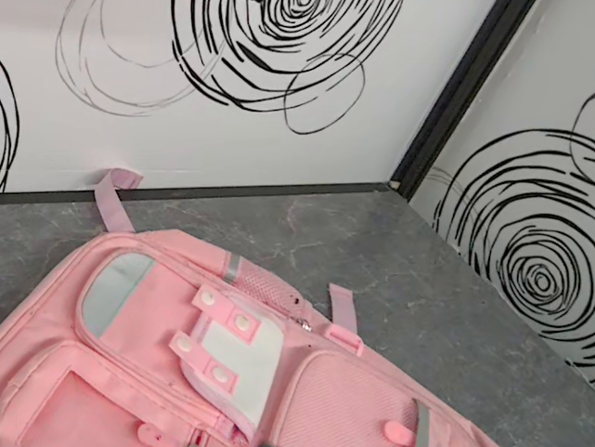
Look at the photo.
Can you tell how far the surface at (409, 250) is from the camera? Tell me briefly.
The camera is separated from the surface at (409, 250) by 891 mm.

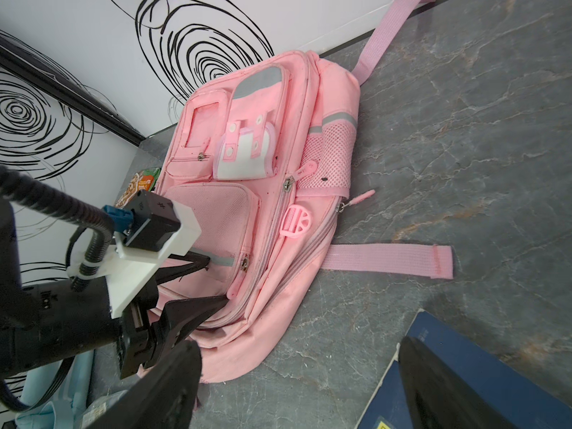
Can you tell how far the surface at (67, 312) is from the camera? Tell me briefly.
The camera is separated from the surface at (67, 312) by 185 mm.

